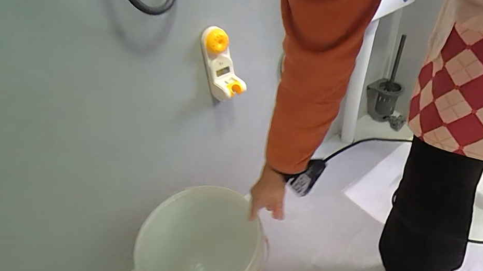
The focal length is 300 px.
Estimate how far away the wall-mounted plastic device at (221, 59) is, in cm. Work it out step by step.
Opposite edges: (206, 27), (231, 97)
Actual span: about 16.9 cm
Span in the image = sqrt((231 - 206)^2 + (97 - 27)^2) = 74 px
Depth = focal length * actual span / span in the image = 300 * 16.9 / 74 = 68.5 cm
